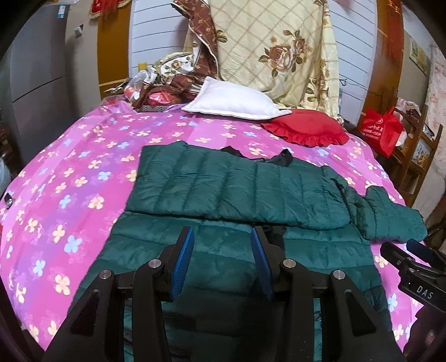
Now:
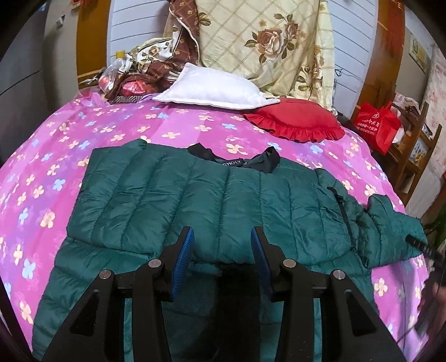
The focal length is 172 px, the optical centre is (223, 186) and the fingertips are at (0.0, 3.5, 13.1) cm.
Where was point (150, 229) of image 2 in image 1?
[206, 198]
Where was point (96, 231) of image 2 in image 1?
[160, 202]
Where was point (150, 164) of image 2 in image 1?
[198, 158]
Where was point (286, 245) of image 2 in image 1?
[300, 212]
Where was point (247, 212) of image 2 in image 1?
[272, 189]
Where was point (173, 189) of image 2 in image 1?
[219, 174]
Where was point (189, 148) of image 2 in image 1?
[223, 149]
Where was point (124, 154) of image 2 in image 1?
[174, 150]
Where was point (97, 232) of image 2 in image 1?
[161, 203]
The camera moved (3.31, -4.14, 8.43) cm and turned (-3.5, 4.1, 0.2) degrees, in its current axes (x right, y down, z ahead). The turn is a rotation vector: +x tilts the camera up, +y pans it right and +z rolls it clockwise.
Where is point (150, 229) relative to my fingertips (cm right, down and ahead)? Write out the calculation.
Match in image 1: (206, 198)
Lens distortion: too large to triangulate
Depth ≈ 16.1 cm
Right of the camera ≈ -7.5 cm
Down from the camera ≈ 4.4 cm
Offset = (right, down, depth) - fingertips = (-7.5, 4.4, 16.1) - (0.0, 3.5, 13.1) = (-7.5, 0.9, 3.0) cm
Between the fingers? no
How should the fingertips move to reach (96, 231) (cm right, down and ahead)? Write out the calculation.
Match in image 1: (160, 202)
Lens distortion: too large to triangulate
Depth ≈ 15.1 cm
Right of the camera ≈ -14.4 cm
Down from the camera ≈ 5.1 cm
Offset = (right, down, depth) - fingertips = (-14.4, 5.1, 15.1) - (0.0, 3.5, 13.1) = (-14.4, 1.6, 2.0) cm
Between the fingers? no
